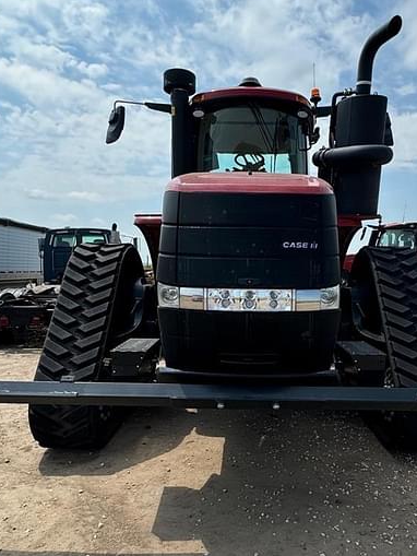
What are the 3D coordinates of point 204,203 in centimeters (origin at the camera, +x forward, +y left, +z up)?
(286, 1, 44)

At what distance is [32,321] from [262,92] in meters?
6.17

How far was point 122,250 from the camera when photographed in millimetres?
4201

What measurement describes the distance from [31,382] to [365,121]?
3027 millimetres

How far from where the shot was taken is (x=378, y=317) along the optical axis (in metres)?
3.83

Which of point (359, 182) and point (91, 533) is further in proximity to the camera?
point (359, 182)

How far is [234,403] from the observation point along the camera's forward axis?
257 centimetres

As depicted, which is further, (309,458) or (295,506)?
(309,458)

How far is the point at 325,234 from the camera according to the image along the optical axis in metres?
2.82

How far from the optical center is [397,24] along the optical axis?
3705mm

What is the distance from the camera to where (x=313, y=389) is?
261 cm

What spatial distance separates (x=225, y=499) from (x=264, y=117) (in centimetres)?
295

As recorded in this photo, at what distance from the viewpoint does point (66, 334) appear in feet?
11.9

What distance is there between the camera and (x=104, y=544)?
260cm

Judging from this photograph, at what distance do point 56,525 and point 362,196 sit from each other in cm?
325

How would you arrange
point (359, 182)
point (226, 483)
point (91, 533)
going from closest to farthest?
point (91, 533), point (226, 483), point (359, 182)

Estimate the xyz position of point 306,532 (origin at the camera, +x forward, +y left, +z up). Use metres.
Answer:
(2.61, -0.57, -1.48)

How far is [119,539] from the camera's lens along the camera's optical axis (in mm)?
2640

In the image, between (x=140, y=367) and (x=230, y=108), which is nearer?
(x=140, y=367)

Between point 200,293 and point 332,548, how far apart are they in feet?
5.29

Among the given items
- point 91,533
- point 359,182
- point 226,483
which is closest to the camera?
point 91,533

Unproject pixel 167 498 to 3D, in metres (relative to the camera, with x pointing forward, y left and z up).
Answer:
(3.05, 0.27, -1.46)

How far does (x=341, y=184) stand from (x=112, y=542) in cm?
311
